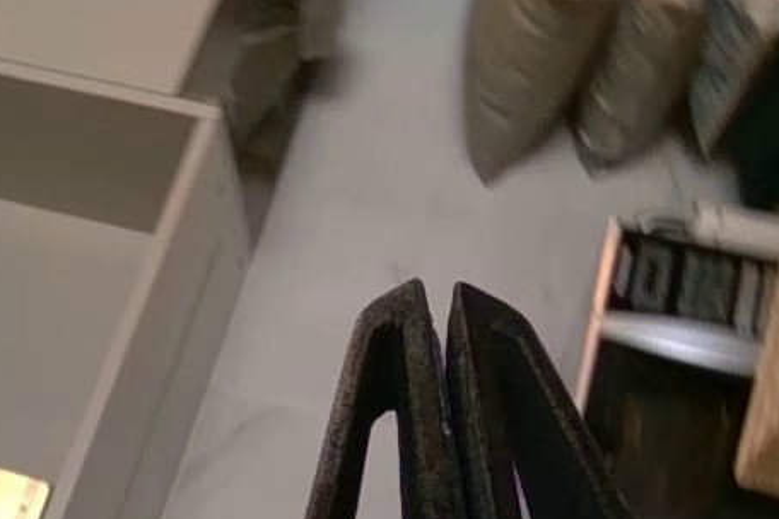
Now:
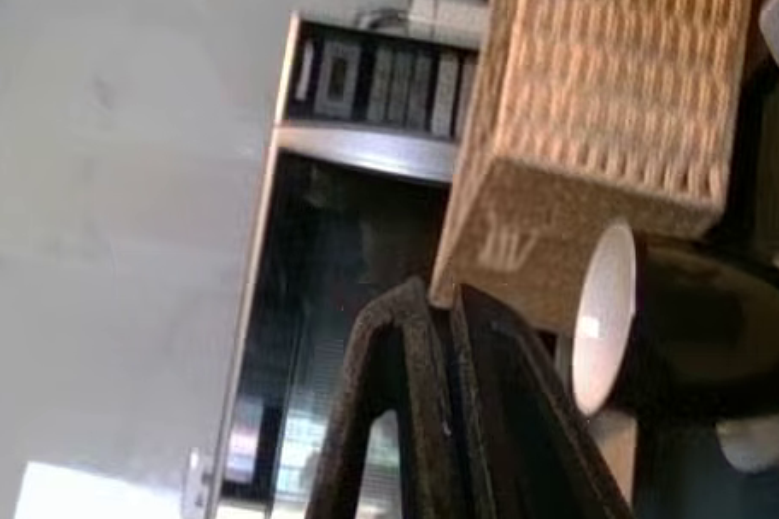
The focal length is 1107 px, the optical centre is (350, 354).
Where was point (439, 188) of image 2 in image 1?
[741, 378]
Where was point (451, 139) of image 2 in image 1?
[754, 336]
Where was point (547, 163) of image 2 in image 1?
out of view
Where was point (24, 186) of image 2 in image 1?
[323, 353]
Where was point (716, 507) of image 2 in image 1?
out of view
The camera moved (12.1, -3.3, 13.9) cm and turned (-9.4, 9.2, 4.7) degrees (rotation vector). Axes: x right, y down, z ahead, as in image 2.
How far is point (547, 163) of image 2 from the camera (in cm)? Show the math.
Same point in image 1: out of view, so can't triangulate
Depth by eye ≈ 63.2 cm
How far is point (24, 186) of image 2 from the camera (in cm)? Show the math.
Same point in image 1: (323, 353)
Lens distortion: small
Corrected for the turn = (323, 353) rotated by (9.4, -9.2, -4.7) degrees = (133, 178)
Parallax in x = 133 − 24 = 109 px
Pixels from centre = 133 − 350 = -217 px
Depth = (focal length × move right − pixels from centre × move ahead) ÷ parallax = (1107 × 12.1 − (-217) × 13.9) ÷ 109 = (13394.7 − (-3016.3)) ÷ 109 = 16411 ÷ 109 = 150.6 cm
